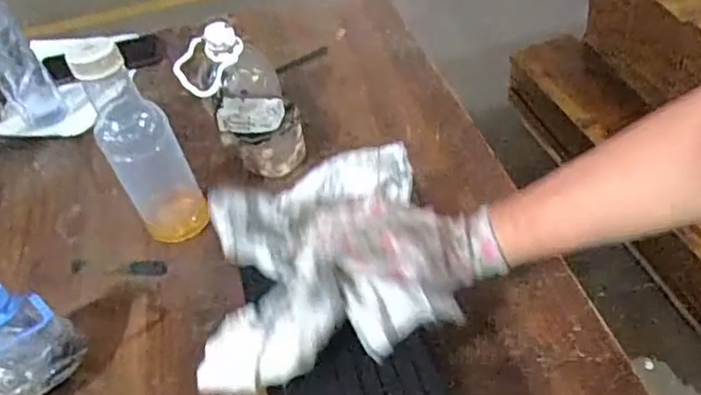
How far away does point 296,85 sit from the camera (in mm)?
793

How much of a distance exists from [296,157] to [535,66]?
103.7 centimetres

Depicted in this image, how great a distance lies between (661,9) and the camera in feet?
4.12

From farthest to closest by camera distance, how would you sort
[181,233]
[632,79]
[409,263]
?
[632,79] > [181,233] > [409,263]

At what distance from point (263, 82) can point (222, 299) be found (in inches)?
10.81

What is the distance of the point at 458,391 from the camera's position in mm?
491

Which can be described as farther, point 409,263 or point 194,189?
point 194,189

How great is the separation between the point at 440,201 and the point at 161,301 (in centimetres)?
29.6

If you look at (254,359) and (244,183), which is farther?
(244,183)

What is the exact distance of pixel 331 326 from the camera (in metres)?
0.42

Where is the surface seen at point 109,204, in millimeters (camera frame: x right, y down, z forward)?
(-263, 9, 736)

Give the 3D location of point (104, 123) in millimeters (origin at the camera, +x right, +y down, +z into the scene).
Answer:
(-213, -63, 588)

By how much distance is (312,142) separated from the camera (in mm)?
757

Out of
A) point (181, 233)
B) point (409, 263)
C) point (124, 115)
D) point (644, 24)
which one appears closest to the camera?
point (409, 263)

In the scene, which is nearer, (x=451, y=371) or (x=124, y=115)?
(x=451, y=371)

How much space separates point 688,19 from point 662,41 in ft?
0.22

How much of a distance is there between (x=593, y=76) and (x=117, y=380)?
1400 mm

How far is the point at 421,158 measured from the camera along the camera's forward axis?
2.265 ft

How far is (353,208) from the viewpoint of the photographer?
505mm

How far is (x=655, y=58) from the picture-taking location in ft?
4.35

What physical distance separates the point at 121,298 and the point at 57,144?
291 mm

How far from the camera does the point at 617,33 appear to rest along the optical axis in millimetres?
1466

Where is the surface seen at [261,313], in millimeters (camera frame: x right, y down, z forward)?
(-58, 79, 430)
